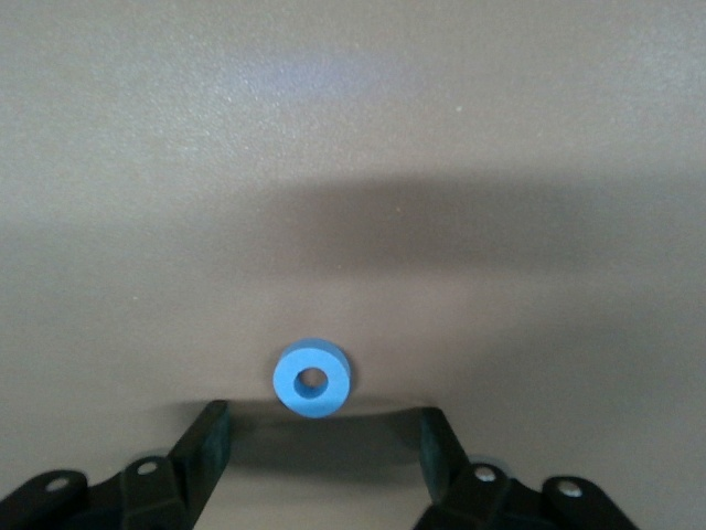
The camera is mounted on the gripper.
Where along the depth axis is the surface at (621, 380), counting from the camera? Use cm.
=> around 14.5 centimetres
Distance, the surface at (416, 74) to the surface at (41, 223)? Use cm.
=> around 12.9 centimetres
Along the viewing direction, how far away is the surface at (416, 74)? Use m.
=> around 0.125 metres
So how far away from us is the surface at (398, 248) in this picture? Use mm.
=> around 137 millimetres
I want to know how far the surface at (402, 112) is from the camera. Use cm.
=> around 12.8 centimetres
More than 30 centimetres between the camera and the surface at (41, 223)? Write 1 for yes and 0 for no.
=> 0
